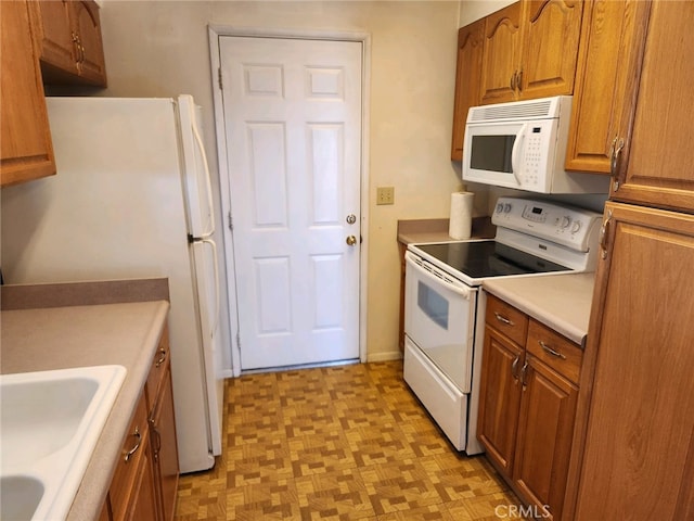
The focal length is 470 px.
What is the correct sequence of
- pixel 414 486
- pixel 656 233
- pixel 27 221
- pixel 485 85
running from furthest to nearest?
pixel 485 85 → pixel 414 486 → pixel 27 221 → pixel 656 233

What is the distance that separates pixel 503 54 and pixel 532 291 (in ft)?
4.12

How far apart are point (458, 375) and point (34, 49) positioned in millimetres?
2054

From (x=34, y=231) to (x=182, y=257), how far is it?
540 millimetres

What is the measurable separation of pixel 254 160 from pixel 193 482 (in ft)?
5.75

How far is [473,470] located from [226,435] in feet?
4.14

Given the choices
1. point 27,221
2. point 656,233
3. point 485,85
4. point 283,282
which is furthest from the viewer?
point 283,282

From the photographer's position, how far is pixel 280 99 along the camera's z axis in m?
2.77

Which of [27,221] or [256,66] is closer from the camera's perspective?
[27,221]

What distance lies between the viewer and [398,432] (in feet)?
8.22

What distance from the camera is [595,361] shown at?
1.35 m

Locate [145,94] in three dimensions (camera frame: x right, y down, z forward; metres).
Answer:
(-1.11, -0.91, 2.60)

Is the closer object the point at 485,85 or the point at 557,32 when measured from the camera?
the point at 557,32

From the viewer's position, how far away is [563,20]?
1930mm

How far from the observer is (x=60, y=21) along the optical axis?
178cm

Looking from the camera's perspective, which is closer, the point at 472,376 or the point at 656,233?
the point at 656,233

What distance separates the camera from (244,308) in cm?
302

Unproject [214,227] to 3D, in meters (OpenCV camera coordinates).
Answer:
(-0.71, -0.18, 2.53)

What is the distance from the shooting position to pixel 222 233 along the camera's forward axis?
113 inches

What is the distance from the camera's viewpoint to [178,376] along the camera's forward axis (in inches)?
82.0

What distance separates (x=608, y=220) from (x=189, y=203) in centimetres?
150

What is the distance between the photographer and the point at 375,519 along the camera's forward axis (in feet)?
6.36

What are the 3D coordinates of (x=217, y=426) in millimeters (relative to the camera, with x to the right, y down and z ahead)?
(-615, 785, 2236)
